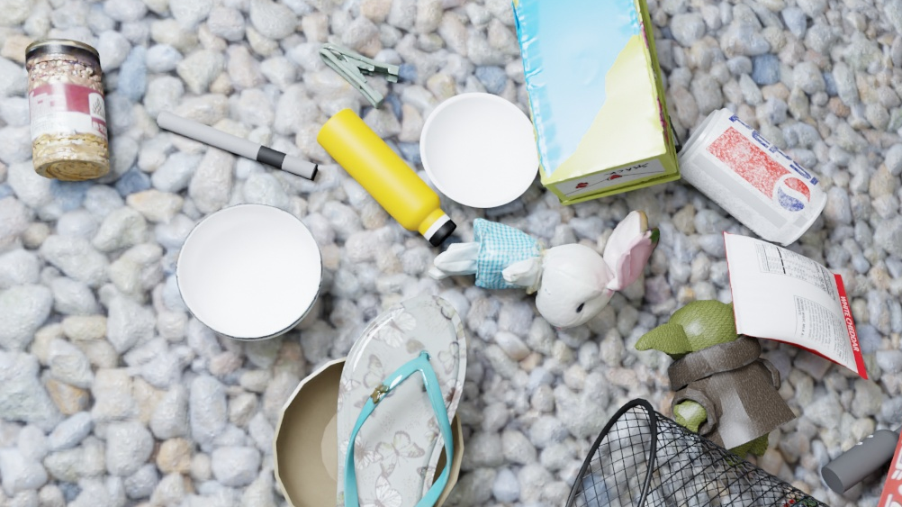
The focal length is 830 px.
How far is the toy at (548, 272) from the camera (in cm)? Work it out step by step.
Edges: (430, 272), (649, 259)
Real size ≈ 19.7 cm
Apparent size = √((649 − 430)² + (272 − 259)²) = 219 px
Distance = focal length × real size ÷ apparent size = 830 × 19.7 ÷ 219 = 74.7 cm
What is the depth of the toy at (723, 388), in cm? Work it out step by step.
Edges: (675, 311), (763, 454)
Real size ≈ 15.4 cm
Apparent size = √((763 − 675)² + (454 − 311)²) = 168 px
Distance = focal length × real size ÷ apparent size = 830 × 15.4 ÷ 168 = 76.1 cm
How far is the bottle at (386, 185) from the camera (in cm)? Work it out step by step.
Edges: (328, 120), (448, 238)
Real size ≈ 15.2 cm
Apparent size = √((448 − 328)² + (238 − 120)²) = 168 px
Distance = focal length × real size ÷ apparent size = 830 × 15.2 ÷ 168 = 75.1 cm
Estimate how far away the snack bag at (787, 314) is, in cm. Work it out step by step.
Edges: (725, 232), (867, 378)
Real size ≈ 19.4 cm
Apparent size = √((867 − 725)² + (378 − 232)²) = 204 px
Distance = focal length × real size ÷ apparent size = 830 × 19.4 ÷ 204 = 78.9 cm
